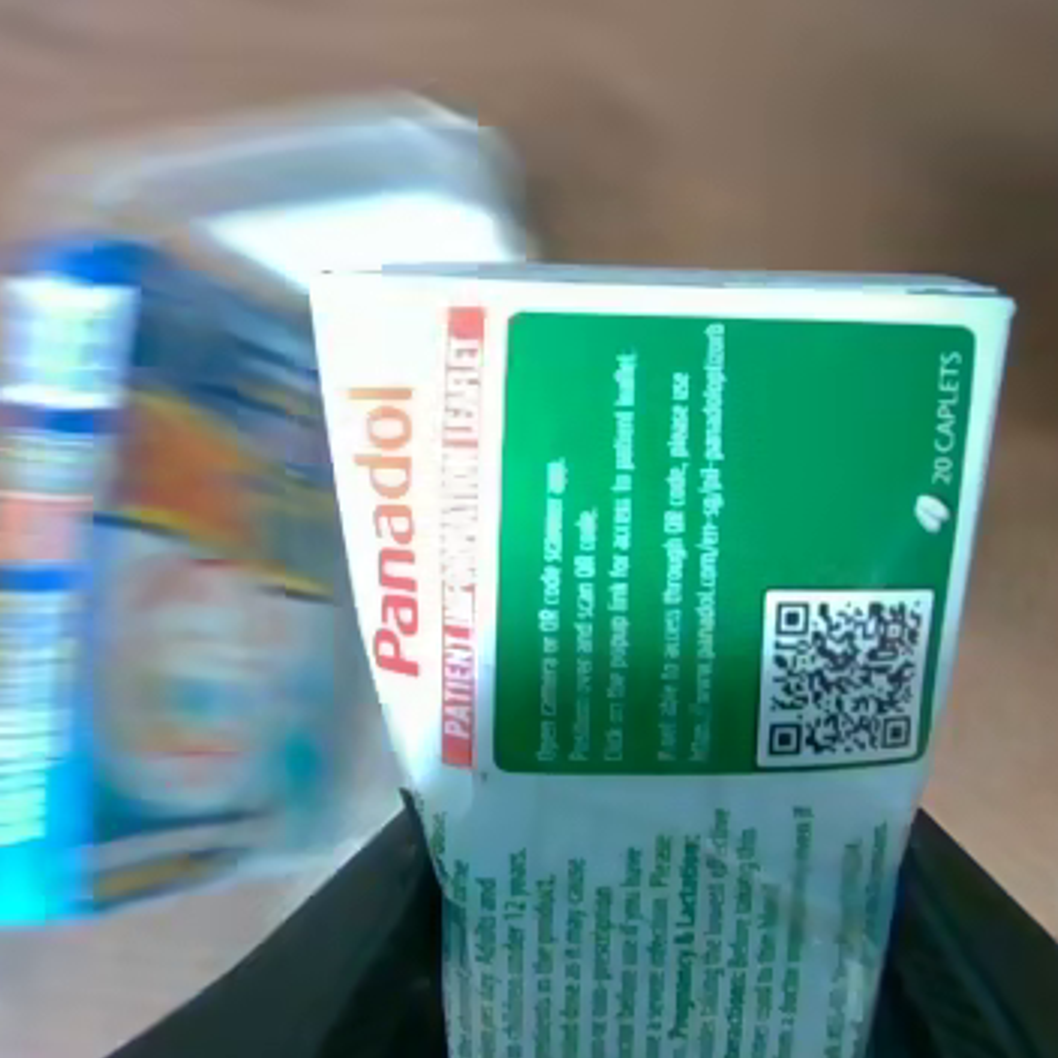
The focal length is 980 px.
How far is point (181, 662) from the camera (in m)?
0.246
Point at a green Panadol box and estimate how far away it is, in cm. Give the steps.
Location: (671, 524)
Opposite edges: (374, 665), (951, 665)
Apparent size = 951 - 374 = 577 px
Real size ≈ 4.3 cm
Distance = focal length * real size / apparent size = 980 * 4.3 / 577 = 7.3 cm
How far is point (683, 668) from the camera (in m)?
0.072
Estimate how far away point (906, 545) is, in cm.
7.0
